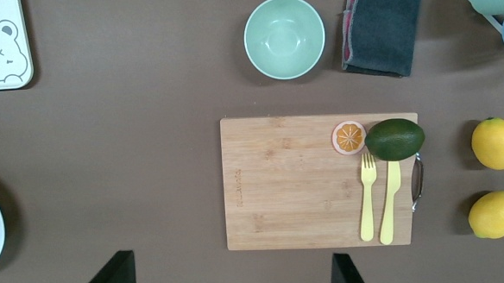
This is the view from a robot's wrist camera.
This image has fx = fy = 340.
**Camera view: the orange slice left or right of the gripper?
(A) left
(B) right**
(B) right

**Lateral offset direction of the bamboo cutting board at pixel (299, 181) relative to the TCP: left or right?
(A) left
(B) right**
(B) right

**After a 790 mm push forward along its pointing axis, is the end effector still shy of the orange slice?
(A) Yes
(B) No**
(B) No

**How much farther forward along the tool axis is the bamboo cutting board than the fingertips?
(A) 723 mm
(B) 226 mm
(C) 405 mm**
(C) 405 mm

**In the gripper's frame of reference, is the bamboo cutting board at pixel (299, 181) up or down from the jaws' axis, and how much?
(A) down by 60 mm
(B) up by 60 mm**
(A) down by 60 mm

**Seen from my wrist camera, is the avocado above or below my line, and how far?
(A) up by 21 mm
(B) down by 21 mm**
(A) up by 21 mm

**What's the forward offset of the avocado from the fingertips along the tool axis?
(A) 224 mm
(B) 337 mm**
(B) 337 mm

